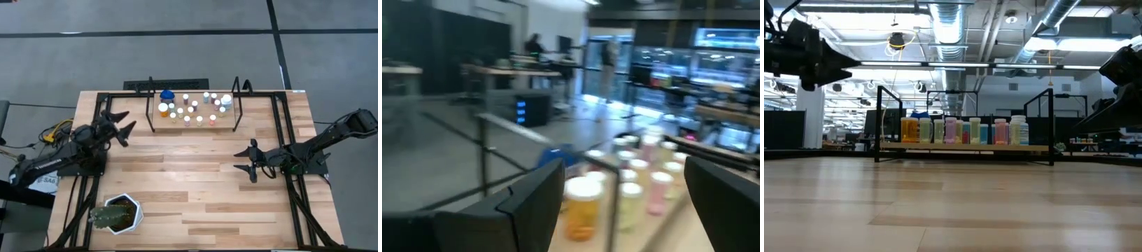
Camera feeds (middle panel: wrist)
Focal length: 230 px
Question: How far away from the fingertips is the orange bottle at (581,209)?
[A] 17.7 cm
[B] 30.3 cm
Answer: [A]

